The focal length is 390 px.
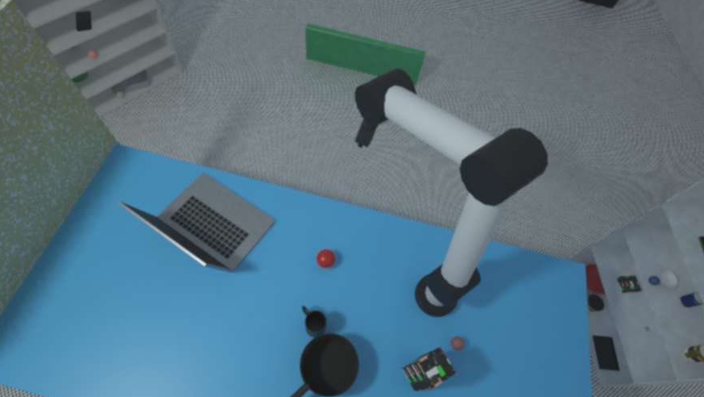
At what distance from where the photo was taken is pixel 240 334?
3.973ft

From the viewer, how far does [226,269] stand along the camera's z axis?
1.241 meters

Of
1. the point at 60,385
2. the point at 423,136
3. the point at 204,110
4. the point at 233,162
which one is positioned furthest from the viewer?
the point at 204,110

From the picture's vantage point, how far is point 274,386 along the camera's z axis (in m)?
1.151

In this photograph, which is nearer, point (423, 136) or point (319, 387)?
point (423, 136)

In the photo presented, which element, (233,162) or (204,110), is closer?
(233,162)

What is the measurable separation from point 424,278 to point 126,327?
0.957 metres

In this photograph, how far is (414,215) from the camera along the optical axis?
214.8 centimetres

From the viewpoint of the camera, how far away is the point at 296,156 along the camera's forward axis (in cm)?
226.5

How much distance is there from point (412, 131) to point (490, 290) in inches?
29.22

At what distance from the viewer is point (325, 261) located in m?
1.288

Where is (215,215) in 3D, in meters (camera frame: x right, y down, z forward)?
(-0.485, 0.061, 1.378)

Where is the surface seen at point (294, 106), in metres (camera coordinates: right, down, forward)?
(-0.360, -0.582, 2.440)

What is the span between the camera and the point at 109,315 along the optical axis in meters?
1.205

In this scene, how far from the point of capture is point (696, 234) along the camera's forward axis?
57.29 inches

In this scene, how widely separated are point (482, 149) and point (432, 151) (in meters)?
1.683

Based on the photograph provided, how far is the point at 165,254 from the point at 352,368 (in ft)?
2.376
